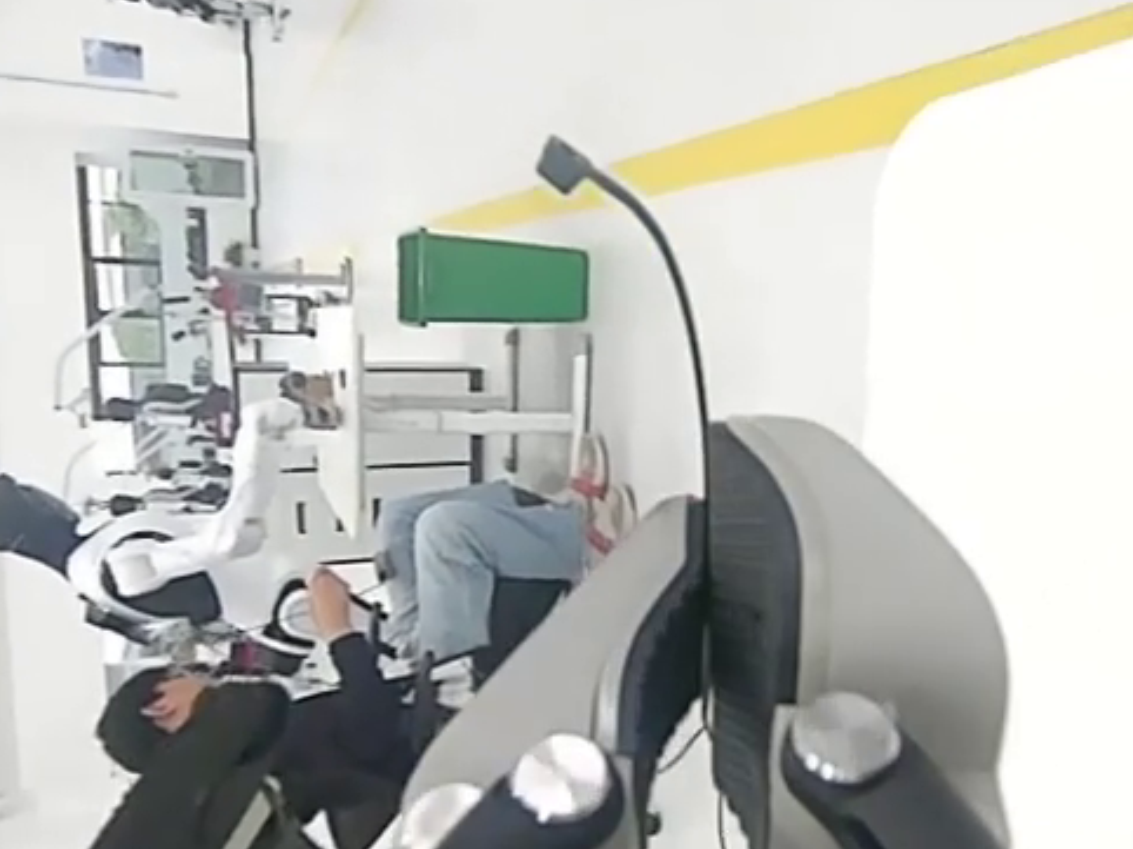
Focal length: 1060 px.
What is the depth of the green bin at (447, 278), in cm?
272.4
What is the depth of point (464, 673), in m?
2.355
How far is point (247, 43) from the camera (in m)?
6.158
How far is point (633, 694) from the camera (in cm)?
10.0
